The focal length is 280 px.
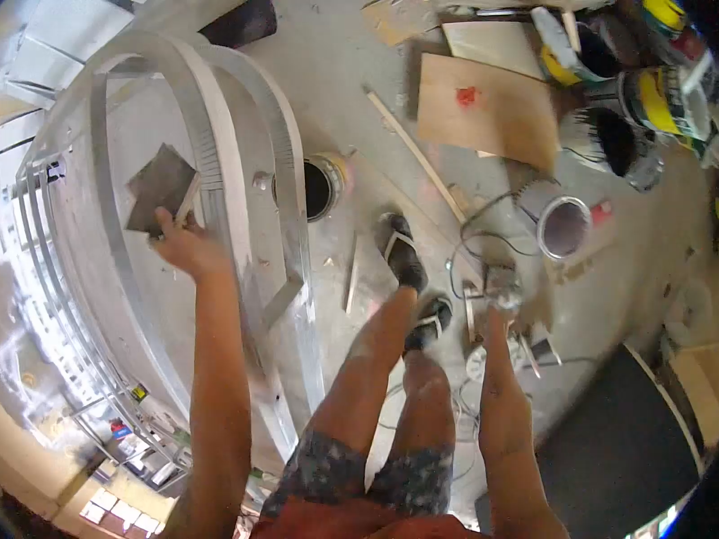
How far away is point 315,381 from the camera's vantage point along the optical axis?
87.4 cm

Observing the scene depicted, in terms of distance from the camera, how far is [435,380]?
0.52 meters

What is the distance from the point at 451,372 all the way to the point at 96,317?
3210mm

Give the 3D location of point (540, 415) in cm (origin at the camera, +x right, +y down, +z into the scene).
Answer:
(84.0, 67.6, 92.9)

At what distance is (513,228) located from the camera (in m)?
0.74

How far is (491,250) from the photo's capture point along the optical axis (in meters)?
0.78

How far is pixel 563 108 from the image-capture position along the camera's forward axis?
0.52 m

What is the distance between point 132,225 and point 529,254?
97.8 cm

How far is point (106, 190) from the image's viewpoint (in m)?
0.41

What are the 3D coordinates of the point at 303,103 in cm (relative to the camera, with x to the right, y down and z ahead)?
(-16.6, -50.9, 72.3)

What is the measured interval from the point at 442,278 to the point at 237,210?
0.66 m

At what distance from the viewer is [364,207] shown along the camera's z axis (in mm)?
812

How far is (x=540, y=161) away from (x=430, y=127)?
35.2cm

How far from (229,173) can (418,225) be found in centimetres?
57.4

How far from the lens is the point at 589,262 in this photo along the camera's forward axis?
0.73 m

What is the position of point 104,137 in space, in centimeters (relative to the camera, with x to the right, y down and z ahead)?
(-57.9, -29.7, 36.6)

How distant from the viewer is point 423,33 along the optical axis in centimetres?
54.4

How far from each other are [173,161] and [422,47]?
67.4 centimetres
